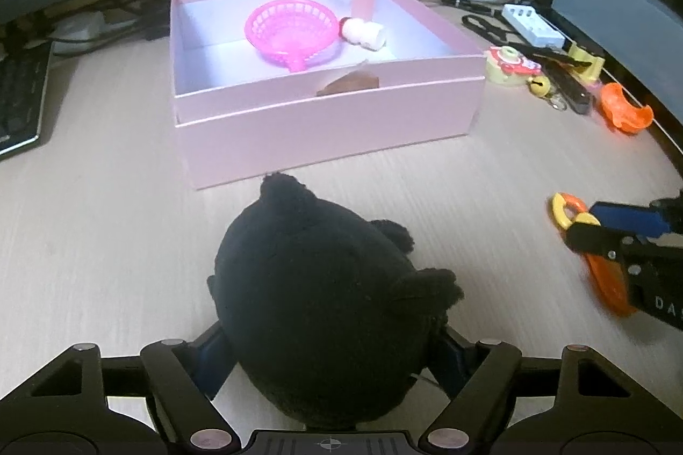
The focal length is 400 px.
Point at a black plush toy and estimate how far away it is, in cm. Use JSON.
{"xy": [323, 301], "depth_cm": 10.6}
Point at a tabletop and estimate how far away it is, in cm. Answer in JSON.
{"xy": [59, 220], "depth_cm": 22.1}
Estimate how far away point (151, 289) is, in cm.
19.6
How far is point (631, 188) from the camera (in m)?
0.260
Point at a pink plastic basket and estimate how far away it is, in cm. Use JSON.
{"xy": [290, 29], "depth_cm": 32.4}
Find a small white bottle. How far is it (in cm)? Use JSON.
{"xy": [364, 33], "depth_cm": 34.2}
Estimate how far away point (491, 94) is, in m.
0.322
